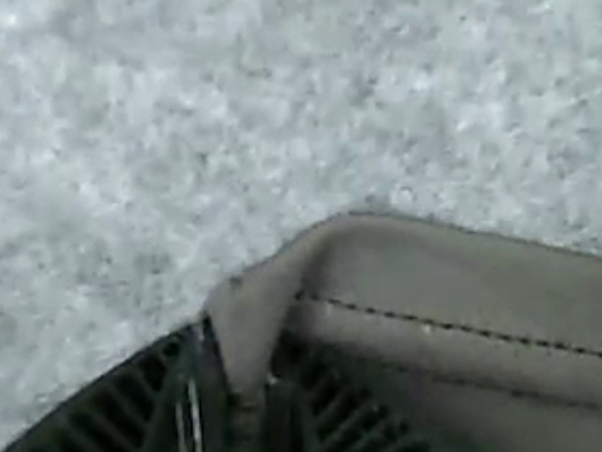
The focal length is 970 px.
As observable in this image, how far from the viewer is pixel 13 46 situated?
0.11 metres

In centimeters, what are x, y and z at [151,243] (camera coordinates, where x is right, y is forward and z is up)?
(-1.9, 12.1, -0.2)

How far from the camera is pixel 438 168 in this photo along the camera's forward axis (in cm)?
12.2

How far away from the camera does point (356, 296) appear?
125 mm

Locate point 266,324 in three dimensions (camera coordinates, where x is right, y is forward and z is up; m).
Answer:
(-0.004, 0.121, -0.012)

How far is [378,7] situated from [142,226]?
0.128ft

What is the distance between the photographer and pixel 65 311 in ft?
0.40

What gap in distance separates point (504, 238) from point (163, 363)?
1.79 inches

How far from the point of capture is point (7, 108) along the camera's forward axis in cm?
11.1

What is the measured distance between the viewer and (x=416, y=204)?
12.3 centimetres

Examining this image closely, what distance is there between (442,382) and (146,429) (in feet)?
0.14

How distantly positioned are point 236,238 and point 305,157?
1.4cm

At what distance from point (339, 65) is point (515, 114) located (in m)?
0.02

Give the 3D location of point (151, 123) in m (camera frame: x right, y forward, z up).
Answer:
(-0.018, 0.114, 0.012)

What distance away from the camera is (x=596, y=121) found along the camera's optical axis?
12.2cm

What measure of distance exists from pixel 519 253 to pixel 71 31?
62 millimetres

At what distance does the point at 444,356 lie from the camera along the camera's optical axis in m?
0.13

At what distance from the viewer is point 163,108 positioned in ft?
0.37
